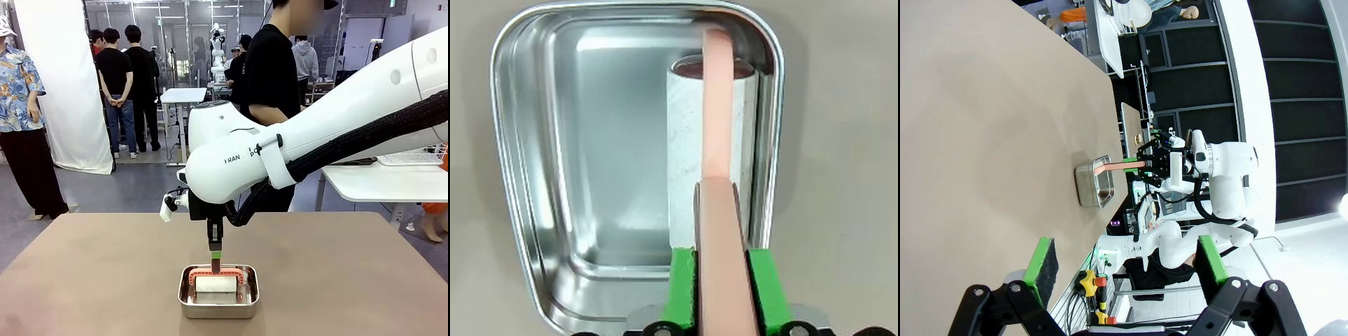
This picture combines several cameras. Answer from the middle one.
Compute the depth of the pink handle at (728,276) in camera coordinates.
around 0.126 meters
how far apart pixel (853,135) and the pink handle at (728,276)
around 0.163 meters
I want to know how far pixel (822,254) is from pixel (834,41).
around 0.140 meters
